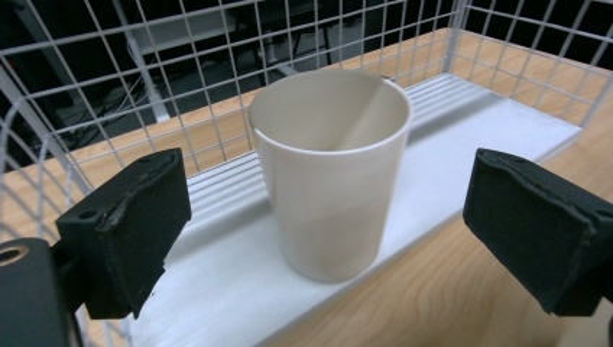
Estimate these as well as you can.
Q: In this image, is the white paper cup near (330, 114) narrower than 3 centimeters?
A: No.
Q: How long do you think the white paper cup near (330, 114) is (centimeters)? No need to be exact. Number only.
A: 12
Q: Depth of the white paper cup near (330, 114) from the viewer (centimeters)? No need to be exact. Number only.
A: 18
